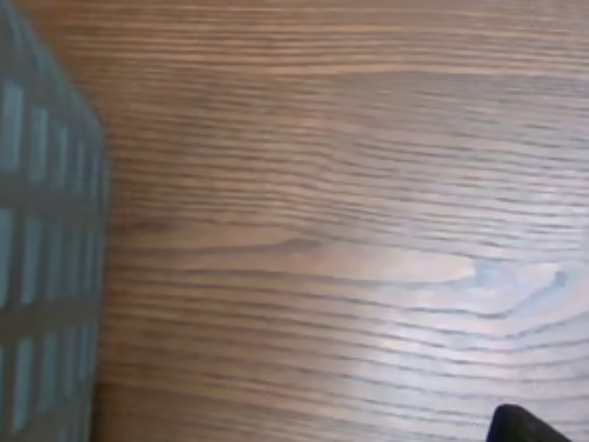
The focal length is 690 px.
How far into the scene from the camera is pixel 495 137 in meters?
0.336

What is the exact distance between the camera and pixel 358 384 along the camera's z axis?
0.330 meters

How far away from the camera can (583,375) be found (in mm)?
326

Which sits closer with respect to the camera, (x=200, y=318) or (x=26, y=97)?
(x=26, y=97)

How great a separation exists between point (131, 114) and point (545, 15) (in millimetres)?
207

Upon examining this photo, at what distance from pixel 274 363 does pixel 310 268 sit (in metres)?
0.049

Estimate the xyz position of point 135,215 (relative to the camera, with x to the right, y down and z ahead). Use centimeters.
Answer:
(-8.1, -0.3, 34.0)

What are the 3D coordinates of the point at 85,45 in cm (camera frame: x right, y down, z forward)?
(-11.1, -9.3, 34.8)

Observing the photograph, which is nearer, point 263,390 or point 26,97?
point 26,97

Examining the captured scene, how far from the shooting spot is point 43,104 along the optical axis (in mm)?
202

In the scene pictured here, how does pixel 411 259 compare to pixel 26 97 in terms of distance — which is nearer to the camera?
pixel 26 97

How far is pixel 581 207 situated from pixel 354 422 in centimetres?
14.4

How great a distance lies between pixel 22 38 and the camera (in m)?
0.183

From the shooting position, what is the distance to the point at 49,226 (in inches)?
8.48

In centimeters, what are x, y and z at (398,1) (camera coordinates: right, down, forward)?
(5.0, -10.9, 34.3)

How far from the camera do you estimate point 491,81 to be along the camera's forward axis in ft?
1.111

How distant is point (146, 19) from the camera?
348 millimetres

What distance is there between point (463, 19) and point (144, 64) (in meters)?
0.160

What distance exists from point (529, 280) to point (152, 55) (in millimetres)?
213

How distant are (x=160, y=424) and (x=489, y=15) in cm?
25.4

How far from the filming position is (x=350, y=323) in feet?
1.089
